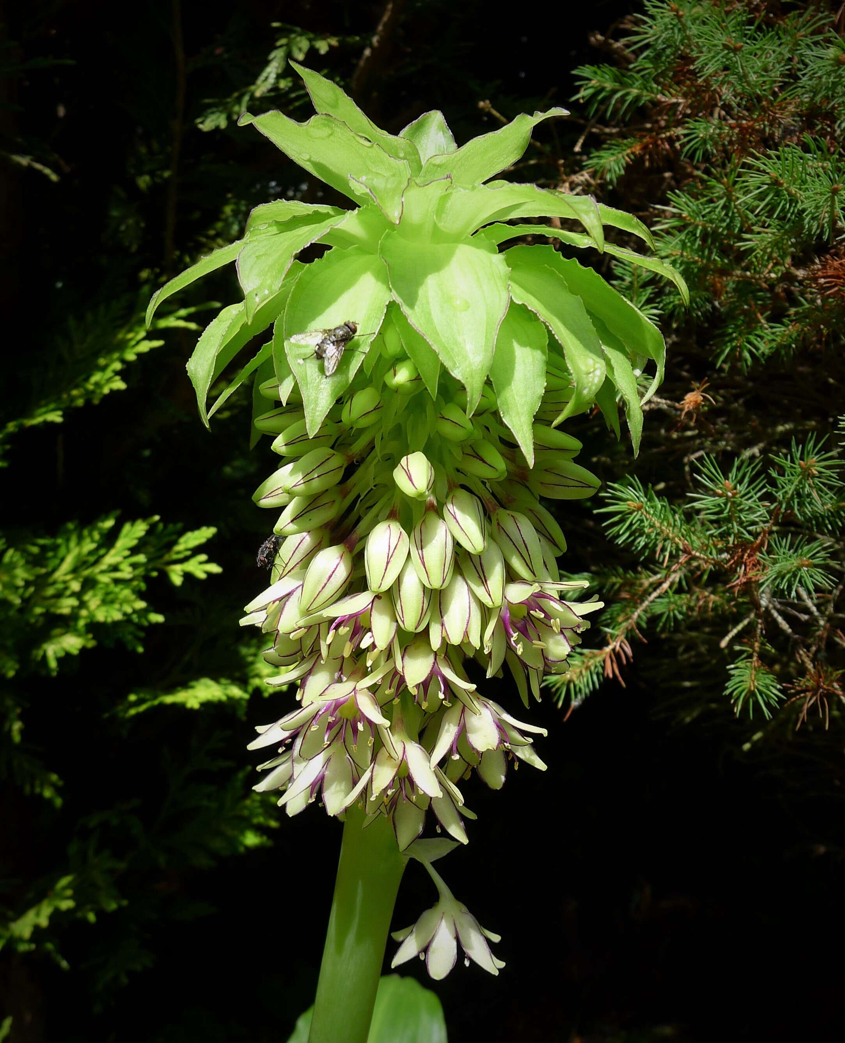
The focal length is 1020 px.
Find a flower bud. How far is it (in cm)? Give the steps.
Location: (433, 551)
Opposite edges: (430, 510), (436, 589)
Apparent size = √((436 - 430)² + (589 - 510)²) = 79 px
True size ≈ 1.3 cm
Depth = focal length · true size / apparent size = 1020 · 1.3 / 79 = 16.8 cm
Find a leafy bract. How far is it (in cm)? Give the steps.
Location: (584, 243)
Opposite edges: (488, 224), (682, 276)
Apparent size = √((682 - 488)² + (276 - 224)²) = 201 px
True size ≈ 3.5 cm
Depth = focal length · true size / apparent size = 1020 · 3.5 / 201 = 17.8 cm
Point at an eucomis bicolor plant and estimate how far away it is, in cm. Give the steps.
Location: (418, 465)
Opposite edges: (400, 960), (431, 115)
Apparent size = √((431 - 400)² + (960 - 115)²) = 846 px
True size ≈ 14.7 cm
Depth = focal length · true size / apparent size = 1020 · 14.7 / 846 = 17.7 cm
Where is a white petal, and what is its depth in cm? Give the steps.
Location: (446, 733)
Opposite edges: (433, 766), (458, 703)
Apparent size = √((458 - 433)² + (766 - 703)²) = 68 px
True size ≈ 1.2 cm
Depth = focal length · true size / apparent size = 1020 · 1.2 / 68 = 18.0 cm
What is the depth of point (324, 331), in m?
0.161
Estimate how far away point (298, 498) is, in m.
0.185
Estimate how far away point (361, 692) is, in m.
0.177
